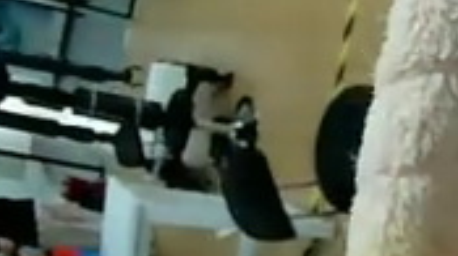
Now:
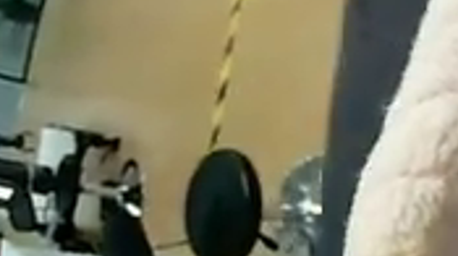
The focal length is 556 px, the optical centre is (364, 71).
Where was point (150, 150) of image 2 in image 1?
[267, 86]
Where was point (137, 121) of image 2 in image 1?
[253, 56]
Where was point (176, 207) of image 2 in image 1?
[304, 146]
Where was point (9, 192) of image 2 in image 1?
[115, 126]
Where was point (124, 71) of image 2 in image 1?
[239, 6]
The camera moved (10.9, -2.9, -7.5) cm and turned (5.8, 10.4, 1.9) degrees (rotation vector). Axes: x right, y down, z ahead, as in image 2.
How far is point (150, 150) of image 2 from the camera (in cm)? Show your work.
In image 1: (267, 86)
Lens distortion: too large to triangulate
Estimated depth ≈ 226.1 cm
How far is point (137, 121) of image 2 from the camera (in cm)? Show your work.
In image 1: (253, 56)
Lens distortion: too large to triangulate
Estimated depth ≈ 240.3 cm
